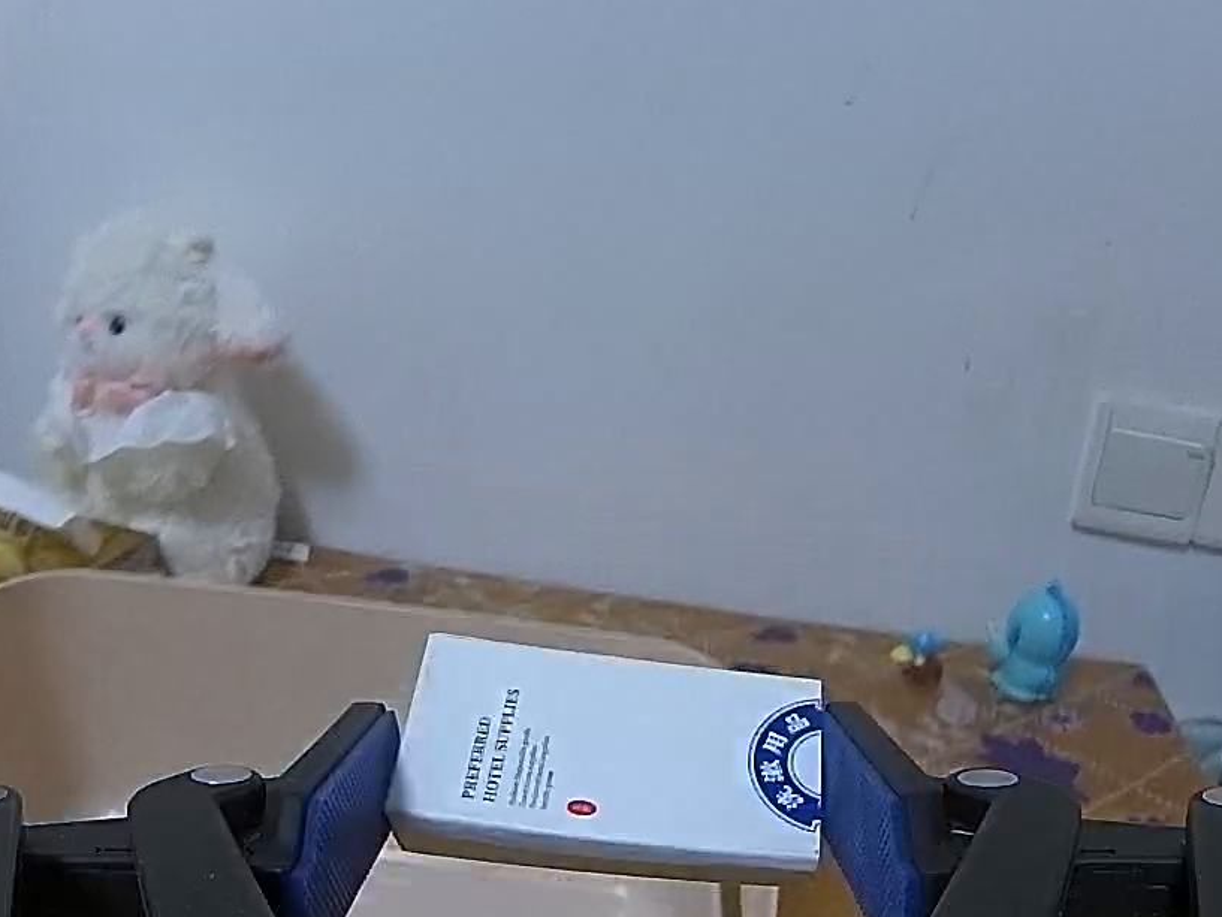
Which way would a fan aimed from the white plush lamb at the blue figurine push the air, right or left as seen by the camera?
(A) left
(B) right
(B) right
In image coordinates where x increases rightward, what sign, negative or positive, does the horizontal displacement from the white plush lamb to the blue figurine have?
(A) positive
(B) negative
(A) positive
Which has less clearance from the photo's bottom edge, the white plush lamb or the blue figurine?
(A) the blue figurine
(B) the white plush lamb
(A) the blue figurine
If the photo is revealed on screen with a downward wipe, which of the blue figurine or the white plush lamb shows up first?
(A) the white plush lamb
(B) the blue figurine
(A) the white plush lamb
